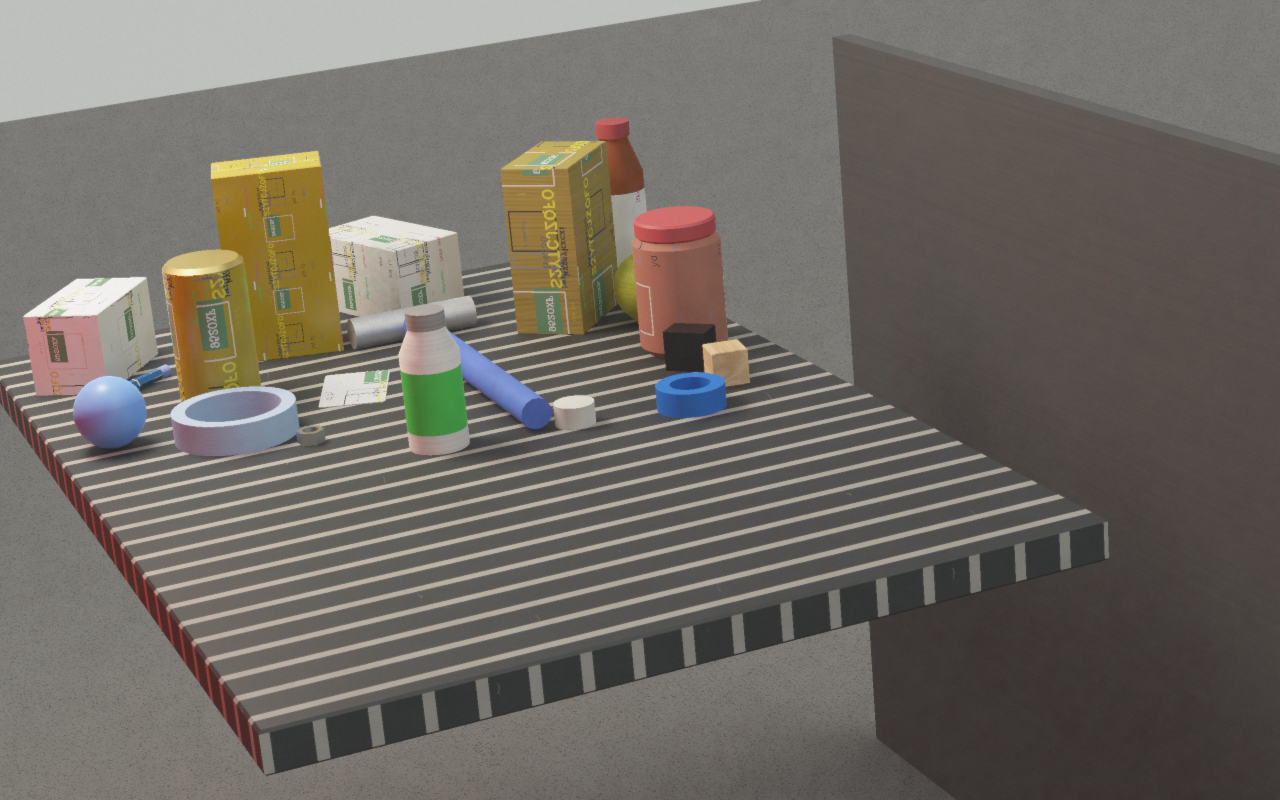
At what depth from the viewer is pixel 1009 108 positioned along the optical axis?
7.580 feet

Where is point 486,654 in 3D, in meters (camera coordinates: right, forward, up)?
(-0.095, 1.623, -0.157)

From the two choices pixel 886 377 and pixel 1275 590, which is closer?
pixel 1275 590

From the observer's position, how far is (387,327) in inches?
89.46

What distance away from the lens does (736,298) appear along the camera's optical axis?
4.503 m

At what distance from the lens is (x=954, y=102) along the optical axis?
2399 mm

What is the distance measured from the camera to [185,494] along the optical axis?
6.412 ft

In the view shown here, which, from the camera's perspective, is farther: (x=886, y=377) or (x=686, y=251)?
(x=886, y=377)

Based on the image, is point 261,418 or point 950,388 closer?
point 261,418

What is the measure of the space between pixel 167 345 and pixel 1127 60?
4148 mm

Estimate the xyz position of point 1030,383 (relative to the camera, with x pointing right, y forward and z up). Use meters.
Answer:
(0.352, 2.373, 0.015)

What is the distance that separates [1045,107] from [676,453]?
0.529 m

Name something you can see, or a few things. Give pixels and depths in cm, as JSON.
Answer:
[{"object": "box", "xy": [281, 250], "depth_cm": 224.0}]

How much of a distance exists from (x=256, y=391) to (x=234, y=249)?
0.593 feet

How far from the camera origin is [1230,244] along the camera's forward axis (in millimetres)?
2041

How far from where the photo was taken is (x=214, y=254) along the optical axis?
2.138 meters

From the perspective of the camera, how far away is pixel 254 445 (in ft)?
6.675

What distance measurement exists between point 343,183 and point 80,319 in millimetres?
3428
